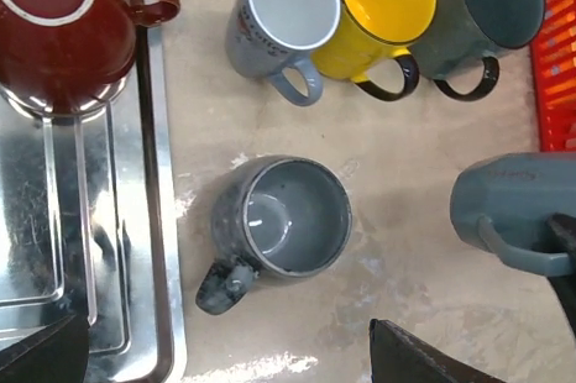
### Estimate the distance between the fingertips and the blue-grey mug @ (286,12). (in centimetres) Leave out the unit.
26.7

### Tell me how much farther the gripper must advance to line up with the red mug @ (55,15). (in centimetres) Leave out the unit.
20.4

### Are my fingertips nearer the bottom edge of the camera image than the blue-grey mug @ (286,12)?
yes

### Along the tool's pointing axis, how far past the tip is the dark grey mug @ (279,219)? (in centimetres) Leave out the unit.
20.6

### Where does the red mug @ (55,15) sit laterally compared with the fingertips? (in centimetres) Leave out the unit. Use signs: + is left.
10.5

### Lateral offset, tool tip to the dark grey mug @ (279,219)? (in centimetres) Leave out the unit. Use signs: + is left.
-3.1

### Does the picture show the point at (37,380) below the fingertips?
yes

